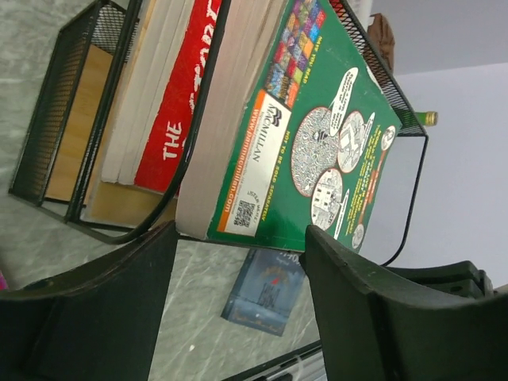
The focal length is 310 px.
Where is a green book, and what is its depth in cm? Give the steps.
Pixel: (316, 130)
Edges: (261, 246), (337, 16)
Apparent size = √((337 − 261)² + (246 − 16)²) = 242 px
Actual size ≈ 13.2 cm
Distance from the camera = focal length × actual size ÷ apparent size = 310 × 13.2 ÷ 242 = 16.9 cm
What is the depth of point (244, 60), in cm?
13.8
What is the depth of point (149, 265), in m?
0.111
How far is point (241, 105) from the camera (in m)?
0.138
